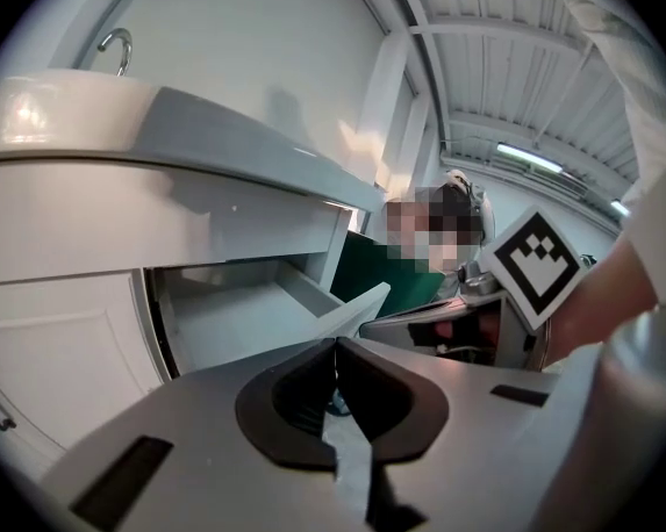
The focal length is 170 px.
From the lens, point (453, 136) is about 7.9 feet away.
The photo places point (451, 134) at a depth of 7.7 feet.
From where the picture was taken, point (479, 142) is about 7.2 feet away.
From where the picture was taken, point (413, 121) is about 5.2 feet away.
